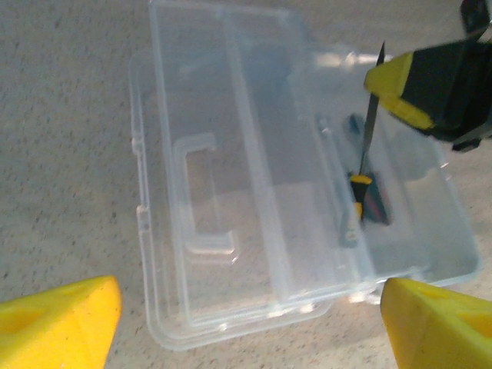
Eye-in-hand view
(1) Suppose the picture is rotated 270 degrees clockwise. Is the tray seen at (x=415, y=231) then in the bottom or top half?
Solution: top
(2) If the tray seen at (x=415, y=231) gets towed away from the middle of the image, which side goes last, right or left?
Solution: left
